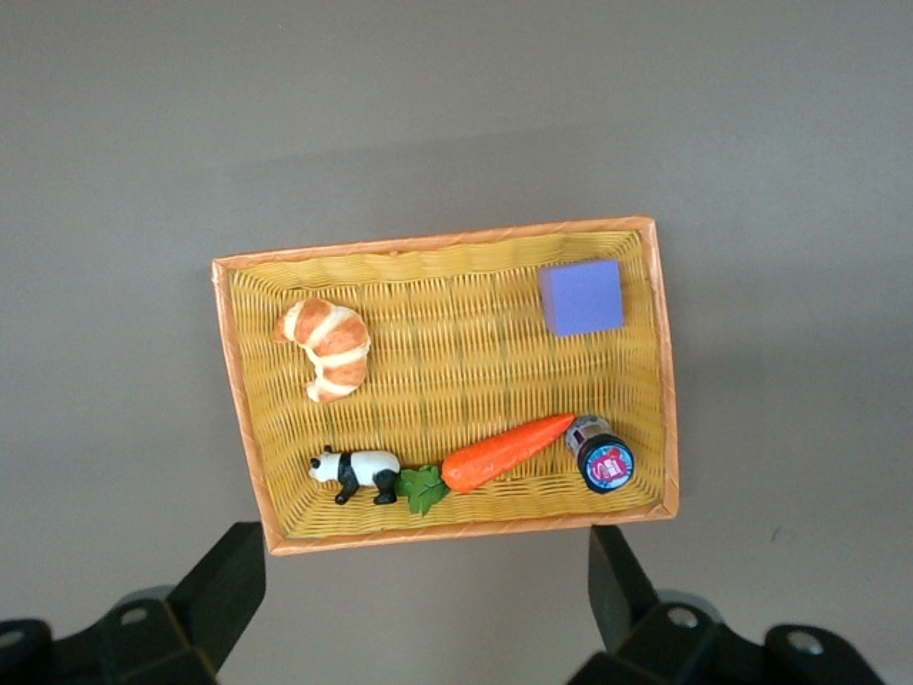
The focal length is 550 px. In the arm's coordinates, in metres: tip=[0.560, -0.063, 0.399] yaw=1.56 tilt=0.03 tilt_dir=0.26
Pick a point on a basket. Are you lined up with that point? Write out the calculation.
Basket: at (467, 364)
Spot straight below the gripper: (448, 365)
Gap right in the image ≈ 0.019 m
Gap up in the image ≈ 0.000 m
Image right, in the arm's axes = (cos(yaw), sin(yaw)) = (cos(1.56), sin(1.56)) = (0.011, 1.000)
Image up, in the arm's axes = (-sin(yaw), cos(yaw)) = (-1.000, 0.011)
Move = gap right * image right + gap up * image up = 0.019 * (0.011, 1.000) + 0.000 * (-1.000, 0.011) = (0.000, 0.019) m
New position = tip + move = (0.560, -0.063) + (0.000, 0.019) = (0.560, -0.044) m
Length of the move = sqrt(0.000^2 + 0.019^2) = 0.019 m
Lined up (within 0.02 m)? 0.019 < 0.02, so yes
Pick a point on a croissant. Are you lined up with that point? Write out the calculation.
Croissant: at (331, 331)
Spot straight below the gripper: (448, 365)
Gap right in the image ≈ -0.105 m
Gap up in the image ≈ 0.040 m
Image right, in the arm's axes = (cos(yaw), sin(yaw)) = (cos(1.56), sin(1.56)) = (0.011, 1.000)
Image up, in the arm's axes = (-sin(yaw), cos(yaw)) = (-1.000, 0.011)
Move = gap right * image right + gap up * image up = -0.105 * (0.011, 1.000) + 0.040 * (-1.000, 0.011) = (-0.041, -0.105) m
New position = tip + move = (0.560, -0.063) + (-0.041, -0.105) = (0.519, -0.168) m
Length of the move = sqrt((-0.041)^2 + (-0.105)^2) = 0.113 m
Lined up (within 0.02 m)? 0.113 >= 0.02, so no
